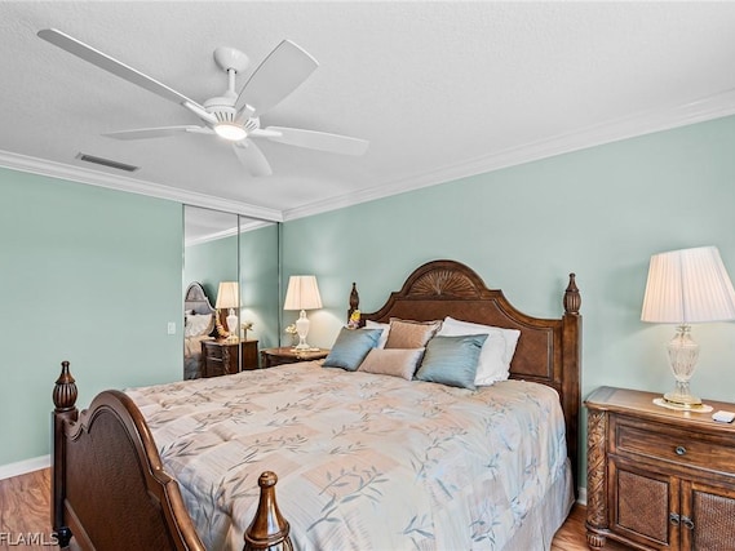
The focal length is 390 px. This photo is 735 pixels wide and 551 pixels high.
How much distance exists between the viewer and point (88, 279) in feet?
11.9

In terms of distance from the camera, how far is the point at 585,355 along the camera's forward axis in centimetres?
263

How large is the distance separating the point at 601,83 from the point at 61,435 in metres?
3.47

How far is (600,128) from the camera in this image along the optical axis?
101 inches

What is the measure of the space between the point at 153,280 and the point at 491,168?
3386 mm

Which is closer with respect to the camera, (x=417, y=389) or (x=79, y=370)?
(x=417, y=389)

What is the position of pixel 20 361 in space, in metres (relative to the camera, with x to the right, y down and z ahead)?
(-2.80, 0.70, 3.27)

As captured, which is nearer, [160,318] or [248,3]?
[248,3]

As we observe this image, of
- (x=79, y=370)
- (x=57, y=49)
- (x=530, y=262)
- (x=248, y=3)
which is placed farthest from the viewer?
(x=79, y=370)

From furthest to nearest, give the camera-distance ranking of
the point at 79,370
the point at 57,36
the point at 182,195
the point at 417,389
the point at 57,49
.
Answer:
the point at 182,195 > the point at 79,370 > the point at 417,389 > the point at 57,49 > the point at 57,36

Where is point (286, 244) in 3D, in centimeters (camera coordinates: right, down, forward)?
(-105, -40, 515)

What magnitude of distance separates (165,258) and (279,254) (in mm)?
1430

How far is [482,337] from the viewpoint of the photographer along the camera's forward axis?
2.65m

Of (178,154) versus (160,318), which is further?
(160,318)

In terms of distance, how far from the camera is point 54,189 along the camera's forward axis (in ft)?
11.4

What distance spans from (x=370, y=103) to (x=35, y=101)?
191 centimetres

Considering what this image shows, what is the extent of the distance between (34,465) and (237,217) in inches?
114

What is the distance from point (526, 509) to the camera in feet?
6.23

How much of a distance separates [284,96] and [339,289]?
2914 millimetres

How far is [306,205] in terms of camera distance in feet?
15.7

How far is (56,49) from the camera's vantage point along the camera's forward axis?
1835 millimetres

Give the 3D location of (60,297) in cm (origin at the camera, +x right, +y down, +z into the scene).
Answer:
(-263, 19, 347)

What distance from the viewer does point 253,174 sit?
8.66 ft
